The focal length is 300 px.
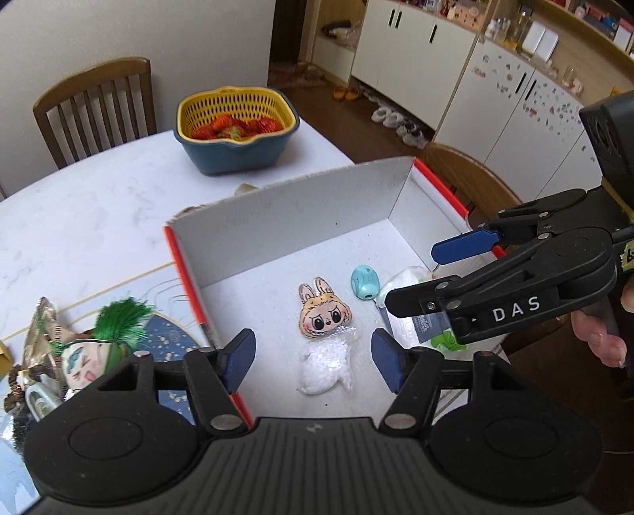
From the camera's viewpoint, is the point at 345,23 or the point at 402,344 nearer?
the point at 402,344

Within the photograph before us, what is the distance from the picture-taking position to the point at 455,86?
153.6cm

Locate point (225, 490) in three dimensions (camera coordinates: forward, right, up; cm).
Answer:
(3.9, -1.6, -4.0)

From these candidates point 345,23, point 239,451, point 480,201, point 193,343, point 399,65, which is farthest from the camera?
point 345,23

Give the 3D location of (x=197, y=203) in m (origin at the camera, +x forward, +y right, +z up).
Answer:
(0.375, -0.161, 0.080)

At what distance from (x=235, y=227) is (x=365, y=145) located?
73.27 inches

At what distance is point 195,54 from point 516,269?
49.14 inches

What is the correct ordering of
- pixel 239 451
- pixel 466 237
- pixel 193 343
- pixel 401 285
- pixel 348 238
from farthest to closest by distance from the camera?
pixel 348 238
pixel 401 285
pixel 193 343
pixel 466 237
pixel 239 451

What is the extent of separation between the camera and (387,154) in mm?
1885

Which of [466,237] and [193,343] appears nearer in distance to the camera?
[466,237]

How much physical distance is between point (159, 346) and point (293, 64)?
316.9 cm

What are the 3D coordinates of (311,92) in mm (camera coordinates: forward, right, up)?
(2323, -38, 1519)

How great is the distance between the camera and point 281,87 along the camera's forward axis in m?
2.277

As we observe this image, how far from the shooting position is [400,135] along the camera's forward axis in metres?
1.998

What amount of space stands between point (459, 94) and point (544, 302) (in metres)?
2.023

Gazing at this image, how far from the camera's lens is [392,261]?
1.212ft

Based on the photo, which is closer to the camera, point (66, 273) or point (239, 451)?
point (239, 451)

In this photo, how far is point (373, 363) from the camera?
0.288 metres

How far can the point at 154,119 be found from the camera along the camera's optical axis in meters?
0.913

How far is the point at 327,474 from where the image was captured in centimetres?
4.4

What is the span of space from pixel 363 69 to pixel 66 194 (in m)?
2.493

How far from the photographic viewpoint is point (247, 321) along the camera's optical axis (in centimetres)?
29.4

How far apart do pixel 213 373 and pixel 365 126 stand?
2.288m
